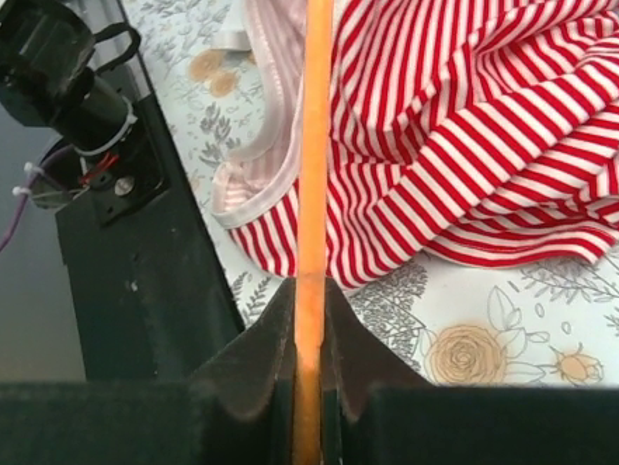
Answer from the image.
est. distance the surface at (x=198, y=264) to the surface at (x=611, y=28) (centimetres):
30
the surface at (x=273, y=16) ↔ the surface at (x=34, y=48) distance (centimetres):
20
range to the surface at (x=215, y=342) (centimetres):
37
range delta the surface at (x=273, y=16) minus the surface at (x=353, y=365) (centimetres):
22
the surface at (x=34, y=48) depth (centimetres):
40
the surface at (x=611, y=28) or the surface at (x=198, y=264) farther away:
surface at (x=198, y=264)
the surface at (x=472, y=45) camera range (centimetres):
30
